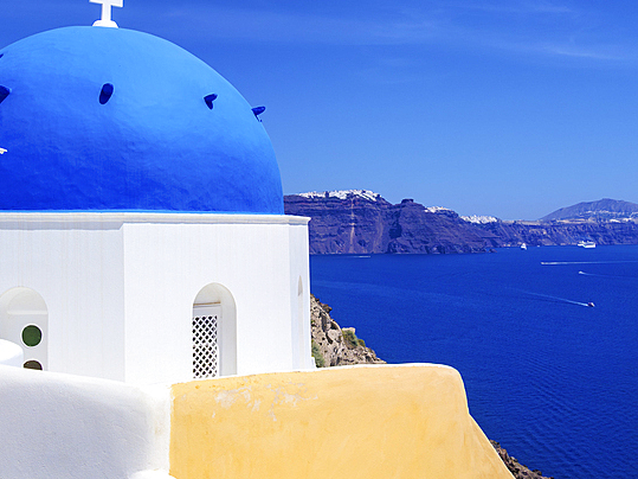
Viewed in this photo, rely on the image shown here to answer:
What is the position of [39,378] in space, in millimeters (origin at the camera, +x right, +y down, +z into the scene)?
(-2244, 1113, 6007)

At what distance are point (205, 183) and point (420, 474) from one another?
545 cm

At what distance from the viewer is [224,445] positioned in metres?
6.71

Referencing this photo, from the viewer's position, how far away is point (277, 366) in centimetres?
1187

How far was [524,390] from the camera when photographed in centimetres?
5288

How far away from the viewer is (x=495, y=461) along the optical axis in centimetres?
917

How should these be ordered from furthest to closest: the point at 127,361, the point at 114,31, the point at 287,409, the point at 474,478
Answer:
the point at 114,31 → the point at 127,361 → the point at 474,478 → the point at 287,409

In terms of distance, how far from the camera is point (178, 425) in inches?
244

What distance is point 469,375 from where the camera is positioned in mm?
57093

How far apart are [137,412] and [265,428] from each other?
1609 mm

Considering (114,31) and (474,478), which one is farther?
(114,31)

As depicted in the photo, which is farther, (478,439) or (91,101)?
(91,101)

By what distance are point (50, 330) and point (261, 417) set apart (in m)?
4.56

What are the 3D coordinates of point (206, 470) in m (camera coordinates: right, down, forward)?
(-0.97, 1.99, 6.52)

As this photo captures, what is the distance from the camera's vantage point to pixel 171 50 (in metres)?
12.7

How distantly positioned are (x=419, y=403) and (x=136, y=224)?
15.5 ft

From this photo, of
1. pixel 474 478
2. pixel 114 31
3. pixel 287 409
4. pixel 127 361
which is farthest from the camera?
pixel 114 31

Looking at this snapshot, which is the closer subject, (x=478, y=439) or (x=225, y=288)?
(x=478, y=439)

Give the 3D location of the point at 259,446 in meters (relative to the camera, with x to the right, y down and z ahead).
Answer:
(-0.56, 1.94, 7.10)

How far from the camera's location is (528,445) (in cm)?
4118

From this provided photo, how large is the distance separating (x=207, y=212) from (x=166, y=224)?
778mm

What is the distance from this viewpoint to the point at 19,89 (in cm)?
1142

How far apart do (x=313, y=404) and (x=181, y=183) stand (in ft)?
15.9
